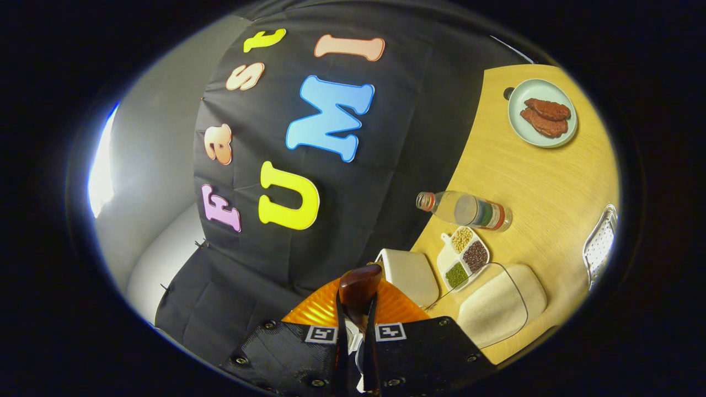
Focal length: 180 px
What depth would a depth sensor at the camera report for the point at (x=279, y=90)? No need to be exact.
The camera is 53cm from the point at (x=279, y=90).

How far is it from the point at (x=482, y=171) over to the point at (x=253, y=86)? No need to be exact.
That's roughly 94cm.

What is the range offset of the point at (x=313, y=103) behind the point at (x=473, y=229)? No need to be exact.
by 19cm

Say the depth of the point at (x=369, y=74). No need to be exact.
Maybe 47cm.

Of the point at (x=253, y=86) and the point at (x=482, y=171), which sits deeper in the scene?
My answer is the point at (x=253, y=86).

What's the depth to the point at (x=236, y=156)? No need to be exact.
Estimated at 68cm.

